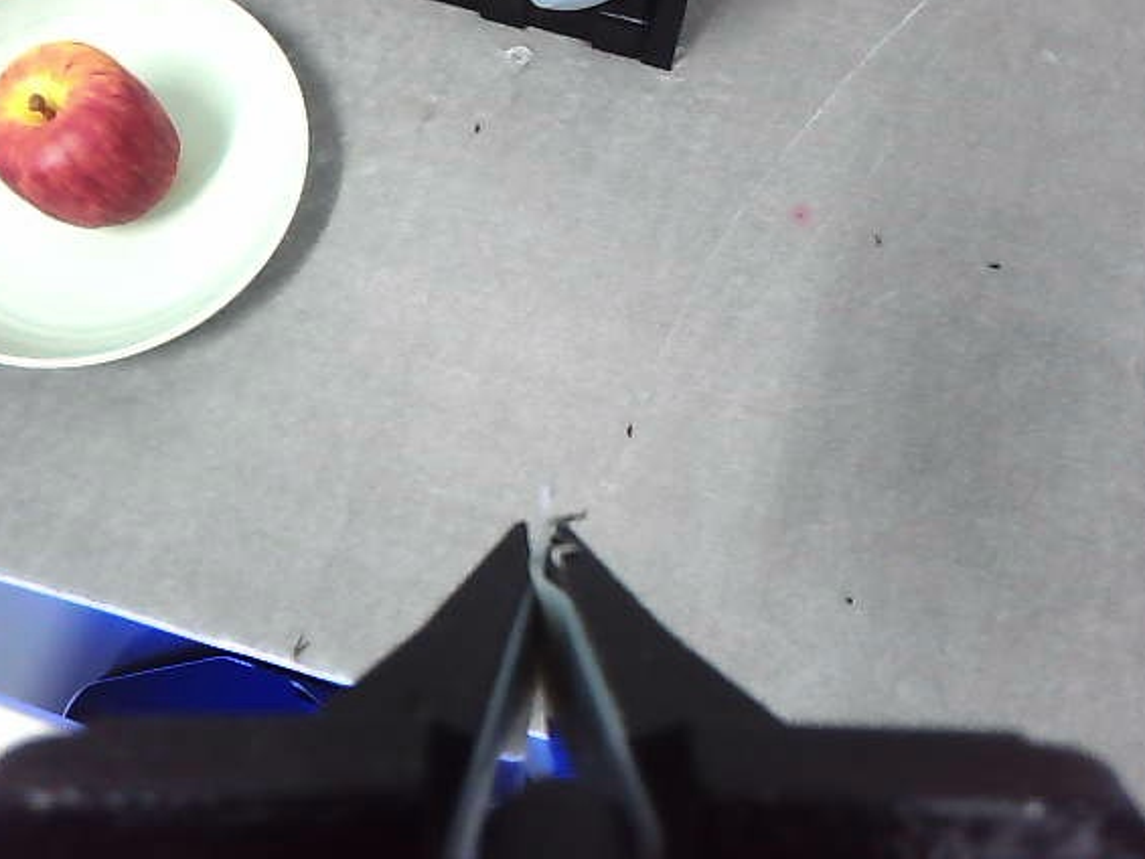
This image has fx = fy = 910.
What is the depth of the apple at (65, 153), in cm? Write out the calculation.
Real size ≈ 6.6 cm
Endpoints: (26, 200), (133, 75)
Apparent size = √((133 − 26)² + (200 − 75)²) = 165 px
Distance from the camera = focal length × real size / apparent size = 910 × 6.6 / 165 = 36.4 cm
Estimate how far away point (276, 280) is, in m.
0.41
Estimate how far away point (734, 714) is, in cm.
8.1
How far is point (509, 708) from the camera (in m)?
0.10
